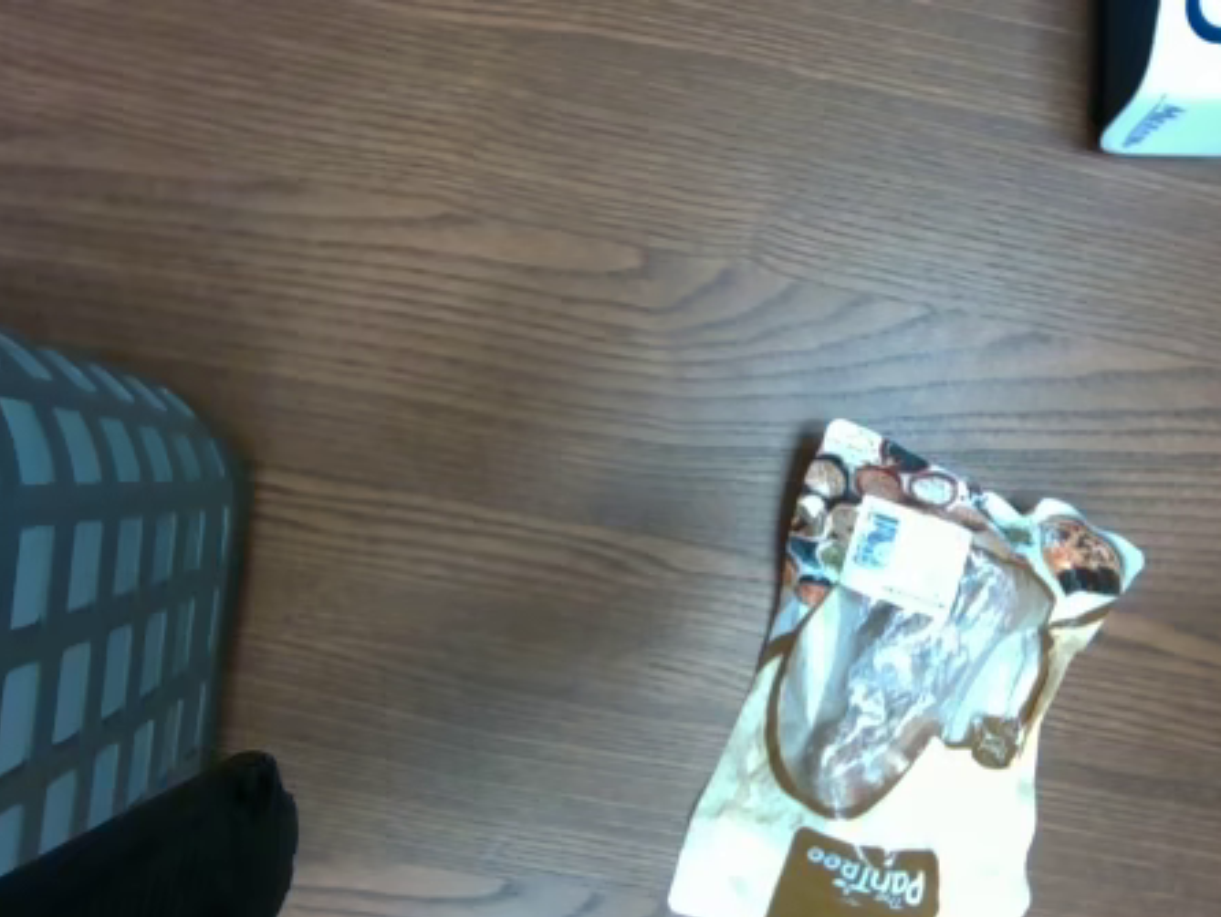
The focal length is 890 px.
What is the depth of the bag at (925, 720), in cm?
40.5
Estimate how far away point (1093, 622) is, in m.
0.399
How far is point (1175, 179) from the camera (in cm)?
40.4
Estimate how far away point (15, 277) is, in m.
0.367
